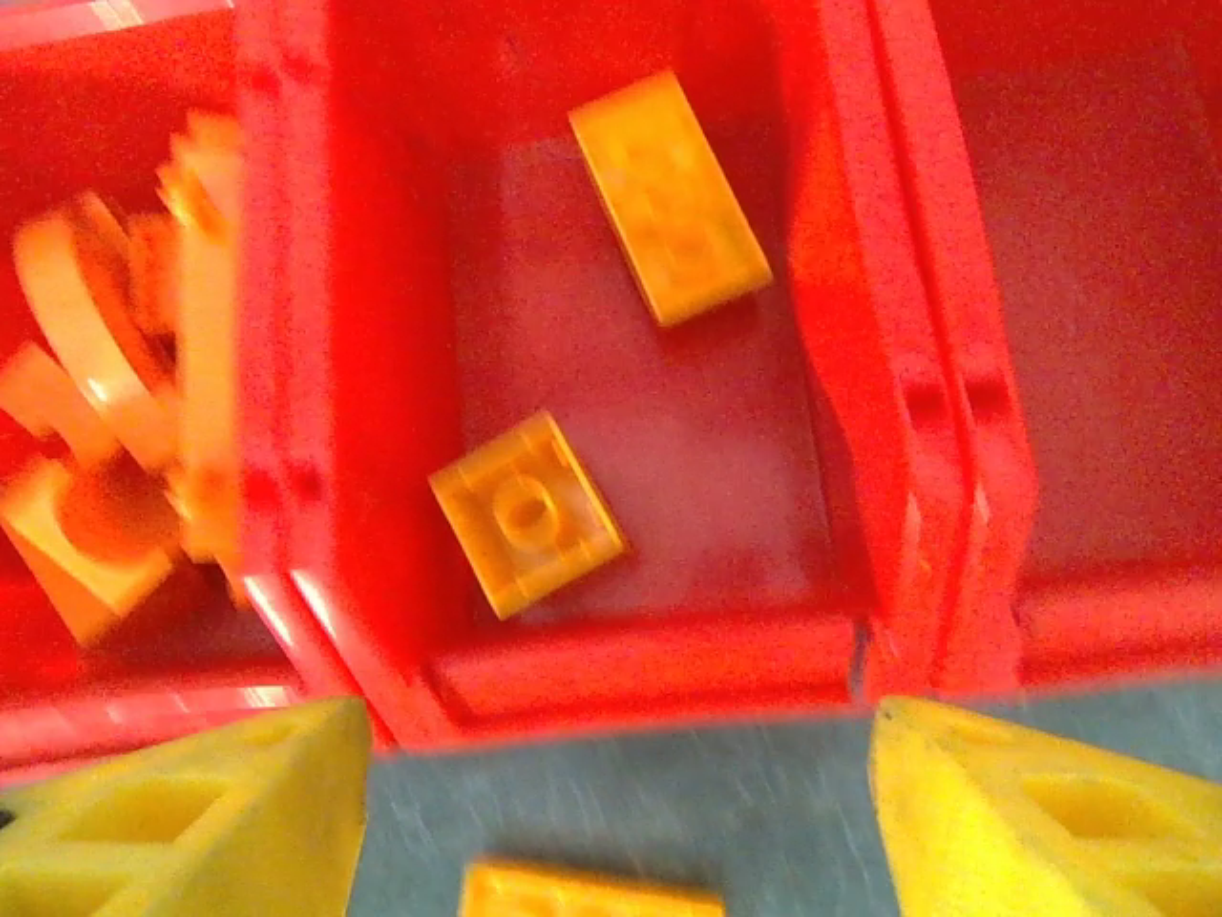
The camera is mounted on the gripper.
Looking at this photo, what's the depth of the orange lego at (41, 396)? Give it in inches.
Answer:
About 7.6 inches.
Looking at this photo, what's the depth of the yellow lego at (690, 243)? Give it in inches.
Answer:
About 7.6 inches.
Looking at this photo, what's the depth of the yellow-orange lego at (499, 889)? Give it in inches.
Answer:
About 7.2 inches.
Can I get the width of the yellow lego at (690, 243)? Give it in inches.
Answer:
About 1.2 inches.
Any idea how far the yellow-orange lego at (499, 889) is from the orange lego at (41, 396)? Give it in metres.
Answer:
About 0.173 metres.
